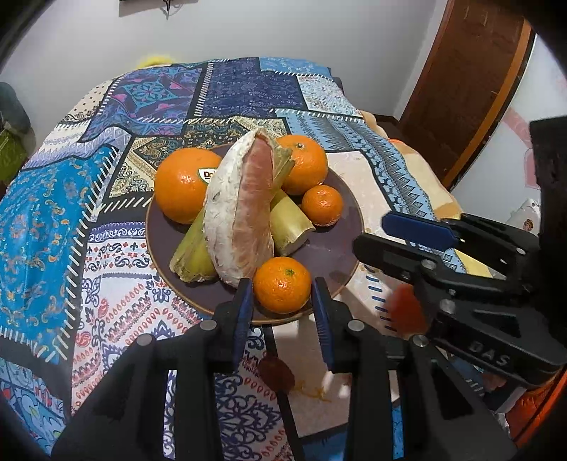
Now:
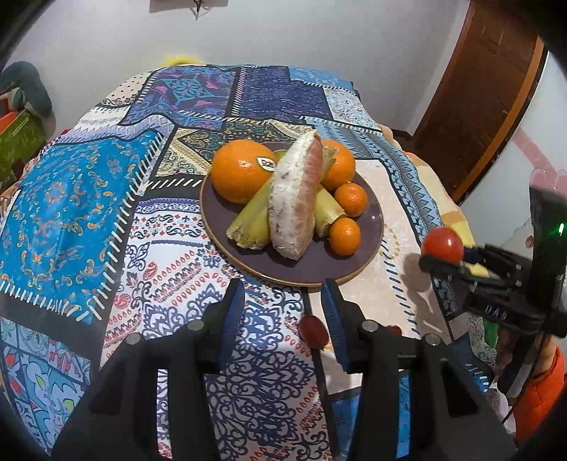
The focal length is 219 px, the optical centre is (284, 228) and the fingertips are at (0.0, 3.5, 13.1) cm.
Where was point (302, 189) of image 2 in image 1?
[239, 212]
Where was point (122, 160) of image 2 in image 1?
[78, 182]
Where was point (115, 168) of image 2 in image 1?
[71, 192]
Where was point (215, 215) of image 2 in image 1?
[159, 242]
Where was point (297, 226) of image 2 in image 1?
[240, 259]
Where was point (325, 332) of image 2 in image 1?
[290, 373]
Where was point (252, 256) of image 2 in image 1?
[204, 287]
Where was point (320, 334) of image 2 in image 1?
[285, 375]
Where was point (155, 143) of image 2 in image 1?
[109, 159]
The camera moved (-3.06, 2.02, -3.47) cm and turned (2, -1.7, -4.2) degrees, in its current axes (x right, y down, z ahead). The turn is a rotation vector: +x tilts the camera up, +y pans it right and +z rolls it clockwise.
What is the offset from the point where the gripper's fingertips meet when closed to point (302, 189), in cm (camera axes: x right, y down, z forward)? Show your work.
Match in image 1: (239, 212)
Lens distortion: small
With the camera's turn undone = (239, 212) rotated by (-2, 1.7, 4.2) degrees = (247, 217)
Shift in x = 247 - 302 = -55 px
Pixels from centre = 247 - 284 = -37 px
Depth = (focal length × move right - pixels from centre × move ahead) / shift = (219 × (-3.06) - (-37) × (-3.47)) / (-55) = (-670.14 - 128.39) / (-55) = -798.53 / (-55) = 14.5 cm
Right of the camera = (x - centre x) × depth / focal length = (302 - 284) × 14.5 / 219 = 1.2 cm
Down from the camera = (y - centre y) × depth / focal length = (189 - 228) × 14.5 / 219 = -2.6 cm
From the fingertips = (right, down, depth) - fingertips = (1.2, -2.6, 14.5) - (0.0, 3.5, 13.1) = (1.2, -6.1, 1.4) cm
Is that point where the fingertips would close? no
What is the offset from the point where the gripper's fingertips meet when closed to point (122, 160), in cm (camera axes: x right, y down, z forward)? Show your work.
Match in image 1: (78, 182)
Lens distortion: too large to triangulate
Estimated depth ≈ 21.6 cm
Right of the camera ≈ -21.0 cm
Down from the camera ≈ -8.9 cm
From the fingertips = (right, down, depth) - fingertips = (-21.0, -8.9, 21.6) - (0.0, 3.5, 13.1) = (-21.0, -12.4, 8.5) cm
Is that point where the fingertips would close? no
